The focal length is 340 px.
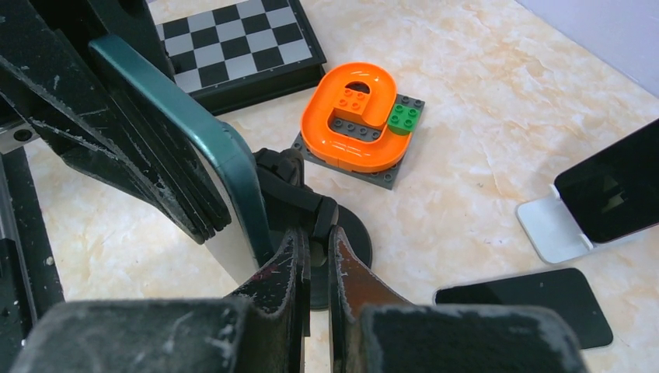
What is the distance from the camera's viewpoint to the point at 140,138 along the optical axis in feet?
0.360

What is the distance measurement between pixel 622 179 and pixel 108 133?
356 mm

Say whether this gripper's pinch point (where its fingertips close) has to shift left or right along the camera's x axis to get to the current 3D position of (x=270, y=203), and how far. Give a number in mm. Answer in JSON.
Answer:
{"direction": "left", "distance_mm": 22}

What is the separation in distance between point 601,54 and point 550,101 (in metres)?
0.112

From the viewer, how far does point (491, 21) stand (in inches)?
19.32

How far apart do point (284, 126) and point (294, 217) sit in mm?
298

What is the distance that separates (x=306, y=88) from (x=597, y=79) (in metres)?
0.381

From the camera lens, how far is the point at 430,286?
0.331 meters

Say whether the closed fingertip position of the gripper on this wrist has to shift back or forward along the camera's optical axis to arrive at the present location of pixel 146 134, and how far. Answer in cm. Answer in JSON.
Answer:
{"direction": "back", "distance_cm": 4.0}

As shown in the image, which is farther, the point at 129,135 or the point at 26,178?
the point at 26,178

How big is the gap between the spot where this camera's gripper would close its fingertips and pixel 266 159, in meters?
0.045

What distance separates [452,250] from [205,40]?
407mm

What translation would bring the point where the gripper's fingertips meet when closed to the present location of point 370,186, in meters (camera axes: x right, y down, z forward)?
(0.050, -0.023, 0.234)

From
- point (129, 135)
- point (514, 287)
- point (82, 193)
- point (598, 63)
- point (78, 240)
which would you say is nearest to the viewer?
point (129, 135)

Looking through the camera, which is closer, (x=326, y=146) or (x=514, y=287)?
(x=514, y=287)

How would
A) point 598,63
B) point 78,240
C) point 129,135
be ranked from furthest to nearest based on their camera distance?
1. point 598,63
2. point 78,240
3. point 129,135

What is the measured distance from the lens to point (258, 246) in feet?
0.338

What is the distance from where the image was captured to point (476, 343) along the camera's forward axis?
1.25 inches

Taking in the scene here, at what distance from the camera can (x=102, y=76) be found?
0.335 ft

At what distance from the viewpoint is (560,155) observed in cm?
38.8

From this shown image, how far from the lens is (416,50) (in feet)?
1.547

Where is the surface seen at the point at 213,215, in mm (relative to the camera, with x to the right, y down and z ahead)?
(-42, 10, 121)

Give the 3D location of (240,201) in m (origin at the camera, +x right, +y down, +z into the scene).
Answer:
(-0.022, 0.003, 0.082)

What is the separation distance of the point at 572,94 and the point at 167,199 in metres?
0.496

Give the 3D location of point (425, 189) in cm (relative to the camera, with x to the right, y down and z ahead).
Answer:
(10.7, 0.1, 37.8)

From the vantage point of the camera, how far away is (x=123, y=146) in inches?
4.25

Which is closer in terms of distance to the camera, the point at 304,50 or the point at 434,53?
the point at 304,50
